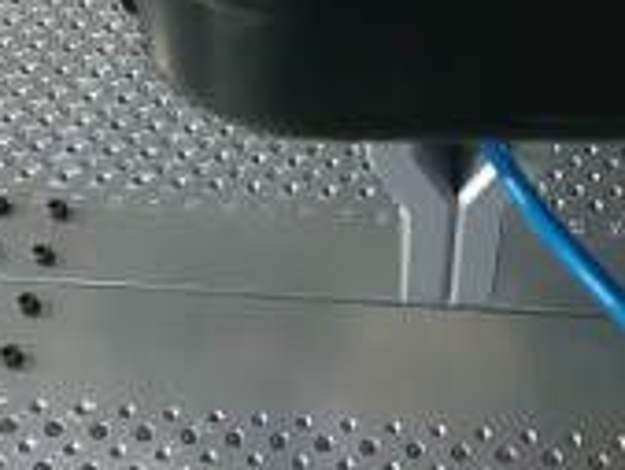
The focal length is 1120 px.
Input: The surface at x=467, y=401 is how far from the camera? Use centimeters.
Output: Its depth is about 50.5 centimeters.
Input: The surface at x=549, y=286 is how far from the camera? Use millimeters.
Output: It's roughly 546 millimeters from the lens.
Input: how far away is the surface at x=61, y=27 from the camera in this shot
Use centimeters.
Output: Its depth is about 67.5 centimeters.
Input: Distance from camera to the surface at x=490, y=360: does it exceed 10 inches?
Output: Yes
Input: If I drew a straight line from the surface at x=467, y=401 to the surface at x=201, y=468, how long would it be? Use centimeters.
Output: 12.2 centimeters or so.
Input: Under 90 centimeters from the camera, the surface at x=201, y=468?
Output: Yes
